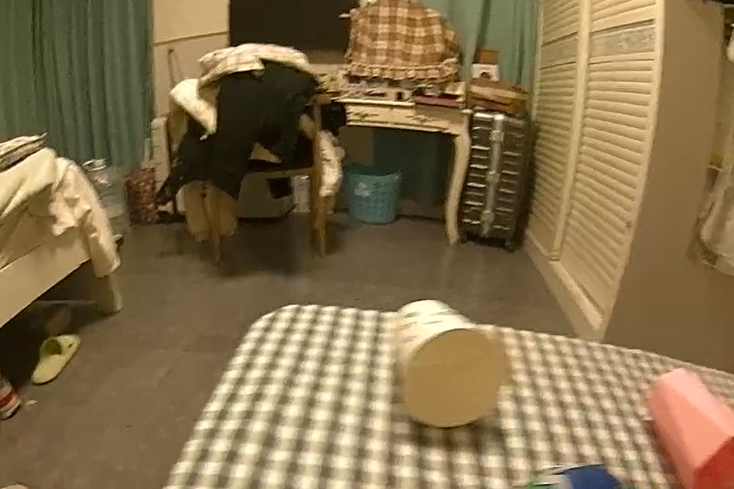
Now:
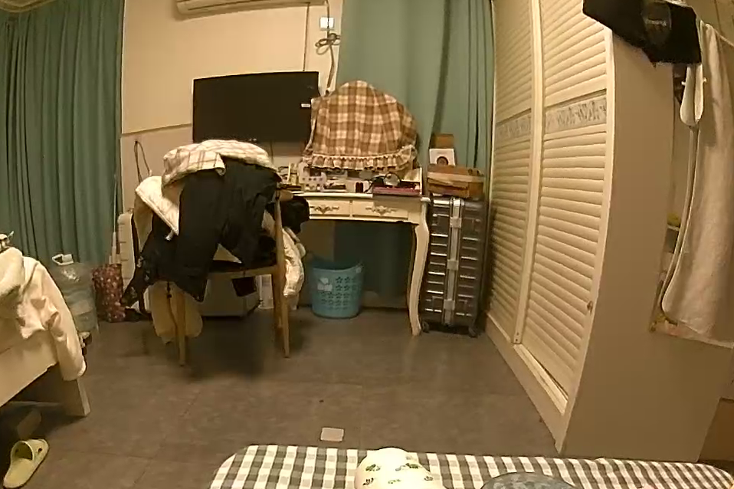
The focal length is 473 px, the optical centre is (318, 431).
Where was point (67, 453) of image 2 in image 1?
[99, 347]
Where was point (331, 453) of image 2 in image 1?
[367, 313]
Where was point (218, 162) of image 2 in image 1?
[256, 64]
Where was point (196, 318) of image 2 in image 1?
[231, 218]
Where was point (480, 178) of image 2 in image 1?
[523, 95]
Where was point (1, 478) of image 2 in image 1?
[31, 374]
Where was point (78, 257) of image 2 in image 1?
[110, 163]
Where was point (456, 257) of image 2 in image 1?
[496, 171]
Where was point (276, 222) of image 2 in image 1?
[315, 125]
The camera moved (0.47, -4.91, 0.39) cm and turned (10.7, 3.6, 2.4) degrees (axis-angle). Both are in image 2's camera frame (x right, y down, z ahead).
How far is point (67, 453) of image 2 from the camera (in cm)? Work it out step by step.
In image 1: (99, 347)
Lens distortion: too large to triangulate
Estimated depth ≈ 136.8 cm
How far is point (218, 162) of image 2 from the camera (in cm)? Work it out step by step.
In image 1: (256, 64)
Lens distortion: too large to triangulate
Estimated depth ≈ 139.3 cm
